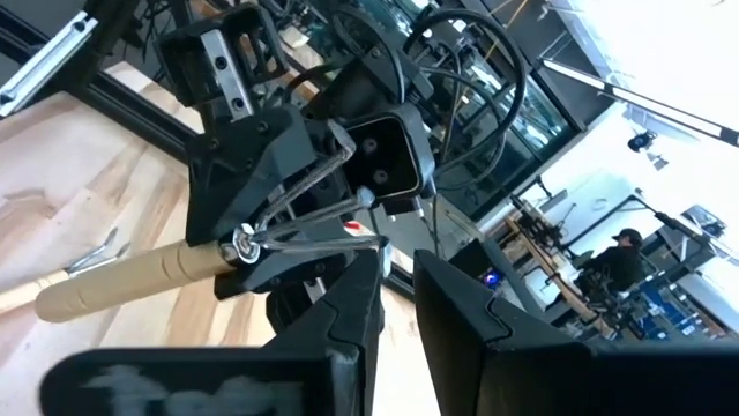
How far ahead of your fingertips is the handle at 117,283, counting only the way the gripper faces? 4.4 cm
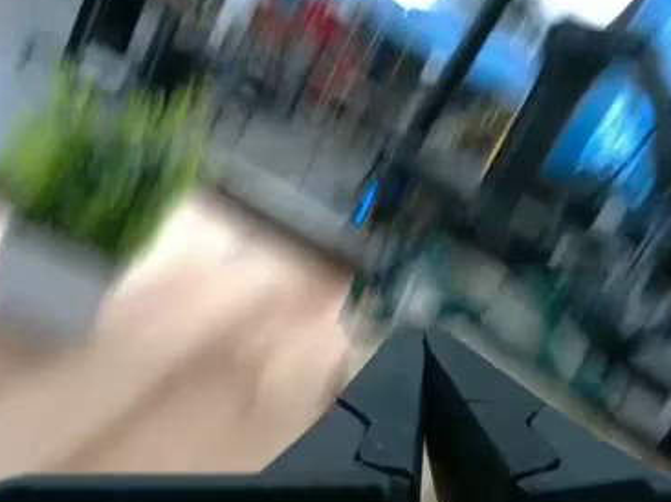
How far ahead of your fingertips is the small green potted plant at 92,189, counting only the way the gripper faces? 22.6 cm
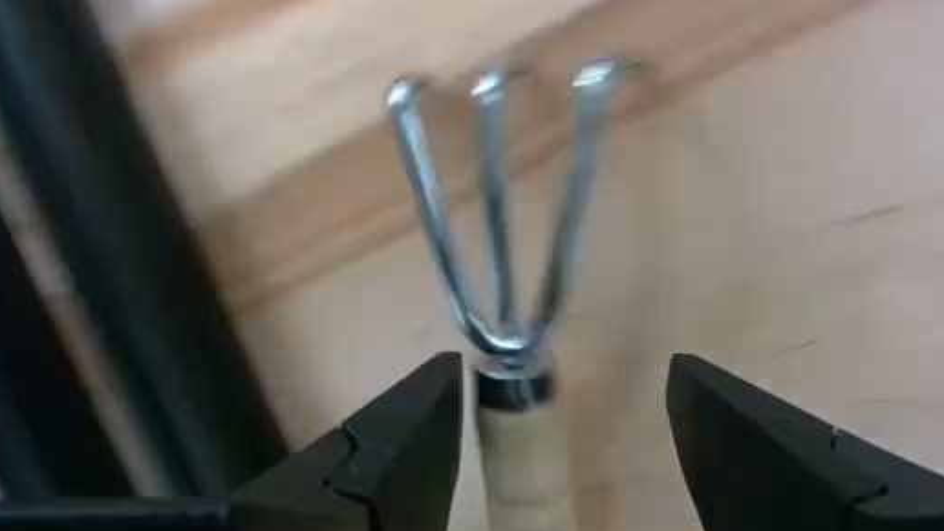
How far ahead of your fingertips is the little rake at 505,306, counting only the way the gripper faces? 3.1 cm
